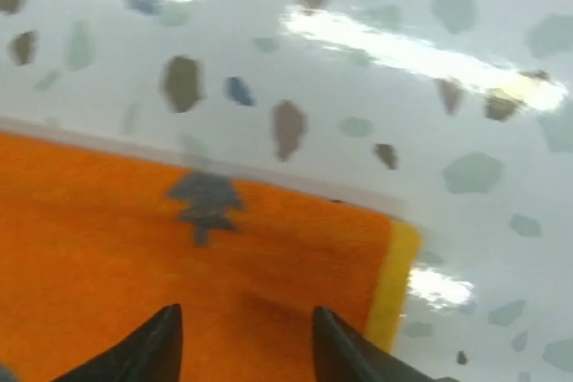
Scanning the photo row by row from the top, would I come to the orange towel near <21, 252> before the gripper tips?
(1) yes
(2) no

1

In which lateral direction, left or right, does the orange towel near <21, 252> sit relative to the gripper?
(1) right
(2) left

2

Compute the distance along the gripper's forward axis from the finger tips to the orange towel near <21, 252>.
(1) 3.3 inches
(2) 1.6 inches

2

